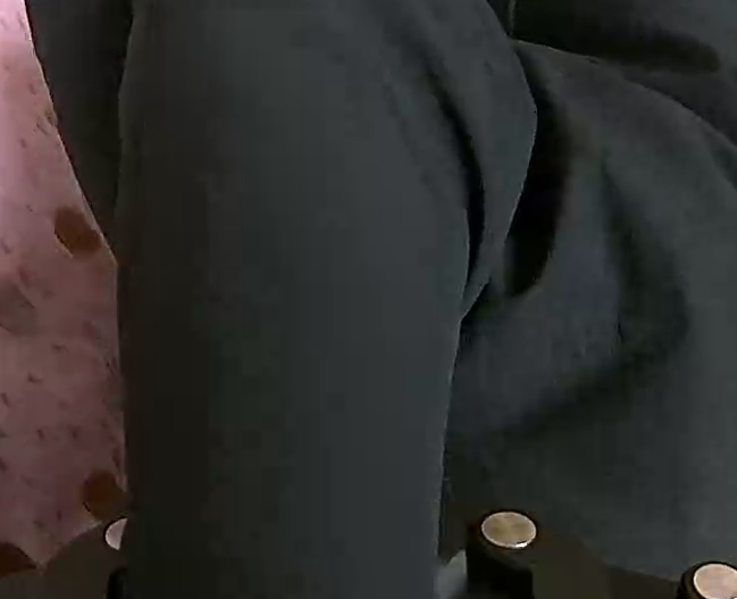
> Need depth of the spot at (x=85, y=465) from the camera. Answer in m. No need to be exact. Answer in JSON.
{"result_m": 0.22}
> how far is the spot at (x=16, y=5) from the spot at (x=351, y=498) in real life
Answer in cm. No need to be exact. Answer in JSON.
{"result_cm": 27}
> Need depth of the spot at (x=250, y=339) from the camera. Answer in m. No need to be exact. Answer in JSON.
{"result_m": 0.08}
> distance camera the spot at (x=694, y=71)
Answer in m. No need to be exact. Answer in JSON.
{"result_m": 0.18}
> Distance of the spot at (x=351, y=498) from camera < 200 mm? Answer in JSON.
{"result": true}
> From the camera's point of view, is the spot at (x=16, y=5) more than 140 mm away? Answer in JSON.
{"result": true}
